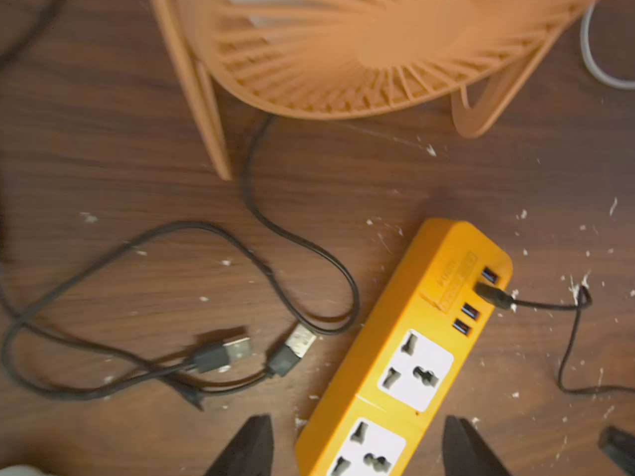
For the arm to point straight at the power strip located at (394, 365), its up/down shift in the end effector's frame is 2 in down.
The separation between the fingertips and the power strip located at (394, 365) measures 4 in.
